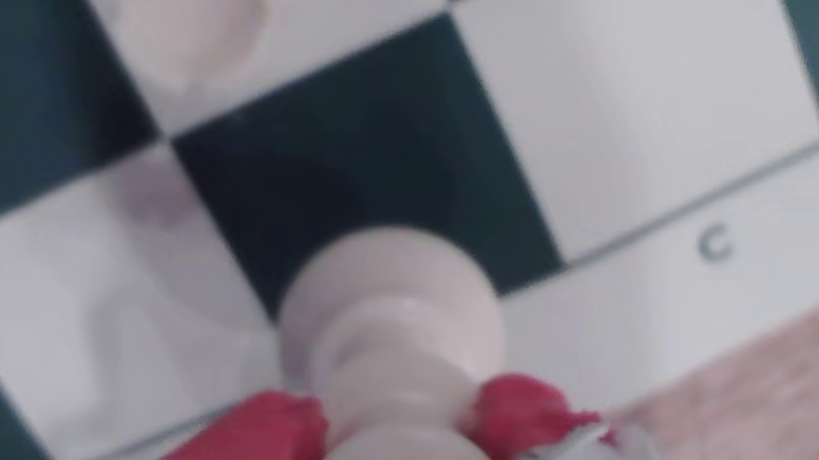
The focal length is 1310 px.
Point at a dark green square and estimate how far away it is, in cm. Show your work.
Location: (348, 200)
Opposite edges: (240, 263), (507, 137)
Size in pixels = √((507 − 240)² + (263 − 137)²) = 295 px
Real size ≈ 3.5 cm
Depth = focal length × real size ÷ size in pixels = 1310 × 3.5 ÷ 295 = 15.5 cm
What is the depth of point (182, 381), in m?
0.162
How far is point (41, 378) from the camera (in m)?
0.162
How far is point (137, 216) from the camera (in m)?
0.154
